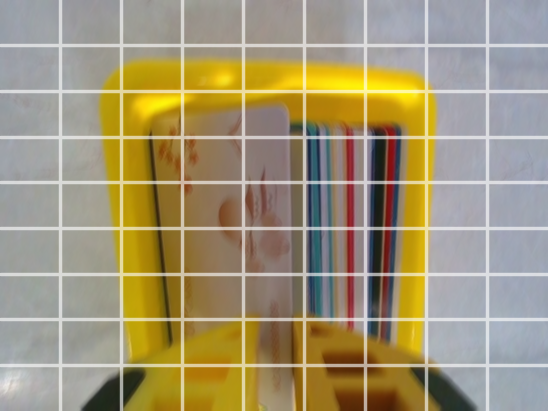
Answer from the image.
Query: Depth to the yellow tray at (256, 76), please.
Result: About 120 mm.
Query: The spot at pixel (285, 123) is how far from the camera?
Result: About 82 mm.
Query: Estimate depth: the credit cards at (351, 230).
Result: About 116 mm.
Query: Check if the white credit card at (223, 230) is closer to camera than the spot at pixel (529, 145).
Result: Yes.
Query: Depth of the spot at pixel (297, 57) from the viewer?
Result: About 125 mm.
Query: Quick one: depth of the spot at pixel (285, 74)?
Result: About 123 mm.
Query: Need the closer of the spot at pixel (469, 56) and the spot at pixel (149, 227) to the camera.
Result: The spot at pixel (149, 227).
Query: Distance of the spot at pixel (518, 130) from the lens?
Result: About 168 mm.
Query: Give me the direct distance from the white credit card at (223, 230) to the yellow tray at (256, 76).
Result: About 59 mm.
